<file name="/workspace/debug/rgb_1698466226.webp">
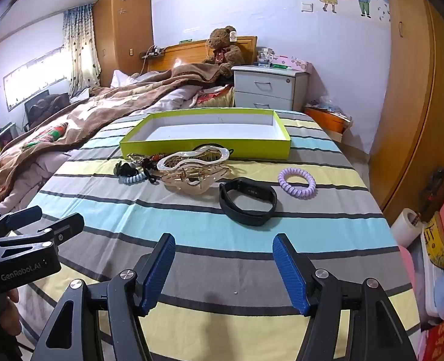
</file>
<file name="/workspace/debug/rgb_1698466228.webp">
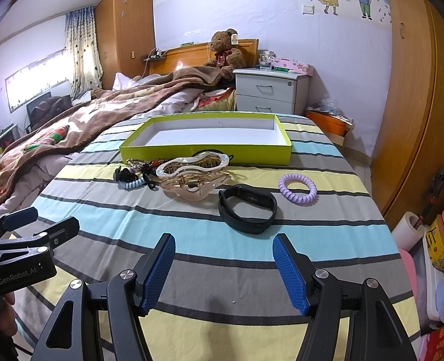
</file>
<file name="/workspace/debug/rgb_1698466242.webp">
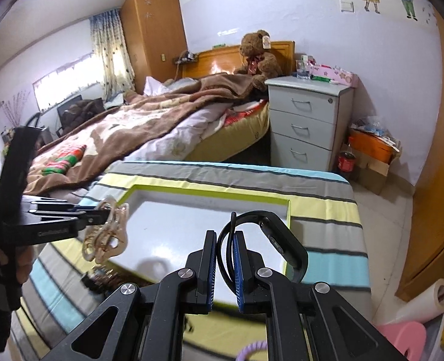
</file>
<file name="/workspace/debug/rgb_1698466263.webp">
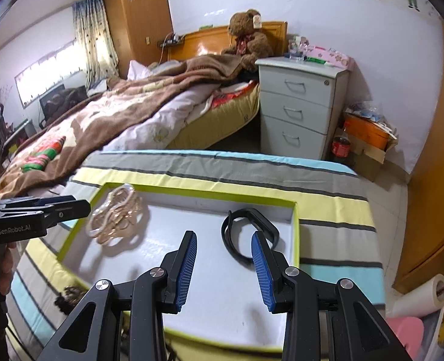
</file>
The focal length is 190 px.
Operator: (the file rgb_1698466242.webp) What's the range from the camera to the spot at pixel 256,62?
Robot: 0.979 m
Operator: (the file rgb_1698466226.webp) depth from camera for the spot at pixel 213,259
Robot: 0.152 m
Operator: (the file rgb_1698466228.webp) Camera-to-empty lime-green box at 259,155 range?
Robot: 0.262 m
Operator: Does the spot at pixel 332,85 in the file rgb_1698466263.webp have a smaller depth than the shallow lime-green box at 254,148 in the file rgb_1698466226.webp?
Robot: No
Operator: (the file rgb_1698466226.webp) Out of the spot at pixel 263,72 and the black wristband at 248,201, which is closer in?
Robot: The black wristband at 248,201
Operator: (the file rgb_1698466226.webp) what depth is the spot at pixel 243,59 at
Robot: 1.163 m
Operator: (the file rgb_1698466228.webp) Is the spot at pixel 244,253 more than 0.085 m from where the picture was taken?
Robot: Yes
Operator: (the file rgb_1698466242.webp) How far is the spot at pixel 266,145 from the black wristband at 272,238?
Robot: 1.121 m
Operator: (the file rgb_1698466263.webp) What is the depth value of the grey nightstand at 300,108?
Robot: 0.773 m
